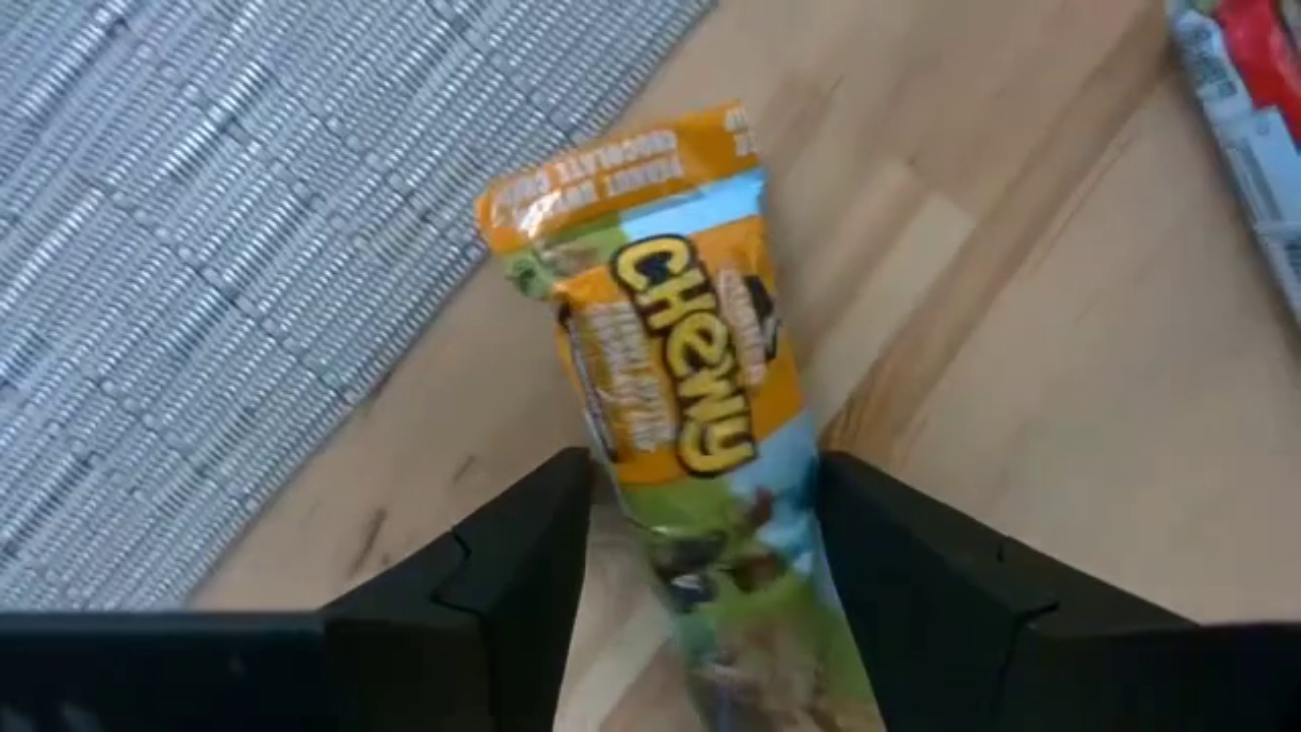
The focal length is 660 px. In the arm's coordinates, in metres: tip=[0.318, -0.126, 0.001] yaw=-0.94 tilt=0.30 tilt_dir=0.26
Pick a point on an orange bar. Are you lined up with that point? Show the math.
Orange bar: pixel (682, 397)
Going straight down, the gripper lands at: (715, 486)
Gap right in the image ≈ -0.008 m
Gap up in the image ≈ 0.017 m
Image right, in the arm's axes = (cos(yaw), sin(yaw)) = (cos(-0.94), sin(-0.94)) = (0.590, -0.808)
Image up, in the arm's axes = (-sin(yaw), cos(yaw)) = (0.808, 0.590)
Move = gap right · image right + gap up · image up = -0.008 · (0.590, -0.808) + 0.017 · (0.808, 0.590) = (0.009, 0.016) m
New position = tip + move = (0.318, -0.126) + (0.009, 0.016) = (0.327, -0.110) m
Distance to move = √(0.009² + 0.016²) = 0.018 m
Lined up (within 0.02 m)? 0.018 < 0.02, so yes
